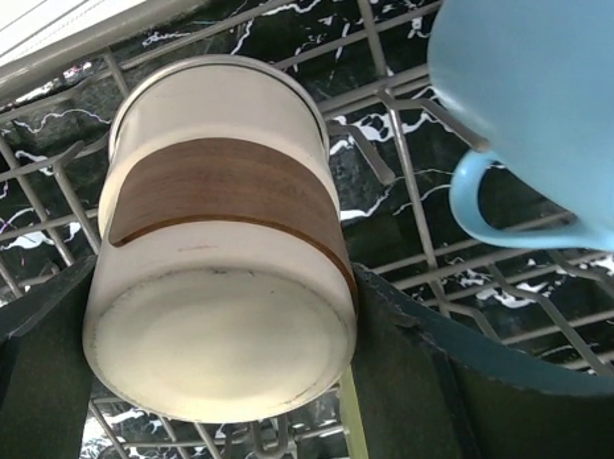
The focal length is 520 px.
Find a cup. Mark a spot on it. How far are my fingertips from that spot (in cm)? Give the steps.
Where the fingertips would meet: pixel (226, 277), depth ~ 14.9 cm
Cup: pixel (221, 317), depth ~ 11.0 cm
Ahead = object depth - fingertip depth = 11.0 - 14.9 = -3.9 cm
Right of the fingertips ~ -0.1 cm
Down from the fingertips ~ 0.3 cm
Distance = sqrt(ahead**2 + right**2 + down**2) = sqrt((-3.9)**2 + (-0.1)**2 + 0.3**2) = 3.9 cm
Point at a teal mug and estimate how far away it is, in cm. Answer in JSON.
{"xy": [540, 50], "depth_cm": 15.1}
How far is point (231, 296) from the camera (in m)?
0.106
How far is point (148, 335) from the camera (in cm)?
11.3
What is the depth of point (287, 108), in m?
0.149
